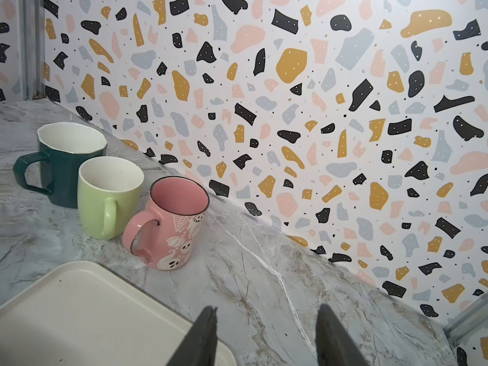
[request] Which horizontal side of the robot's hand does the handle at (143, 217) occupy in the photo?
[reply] Left
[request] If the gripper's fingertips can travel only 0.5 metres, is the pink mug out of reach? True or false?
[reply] False
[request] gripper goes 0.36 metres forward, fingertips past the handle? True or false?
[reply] True
